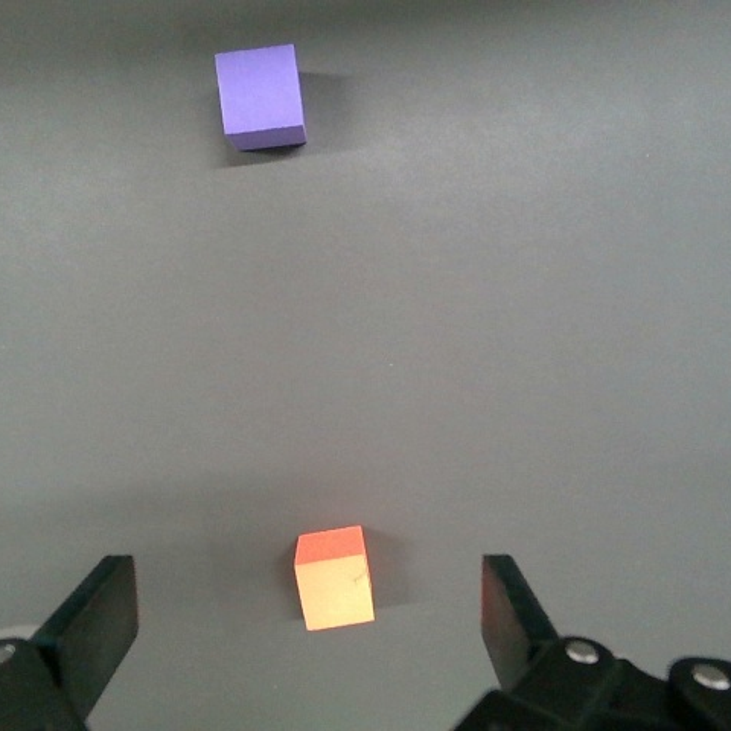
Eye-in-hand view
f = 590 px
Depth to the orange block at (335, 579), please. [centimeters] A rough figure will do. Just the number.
51
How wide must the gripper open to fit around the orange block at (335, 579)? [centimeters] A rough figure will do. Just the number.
6
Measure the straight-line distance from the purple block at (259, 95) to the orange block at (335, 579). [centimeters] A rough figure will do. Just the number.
40
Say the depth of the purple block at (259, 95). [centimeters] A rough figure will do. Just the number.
45
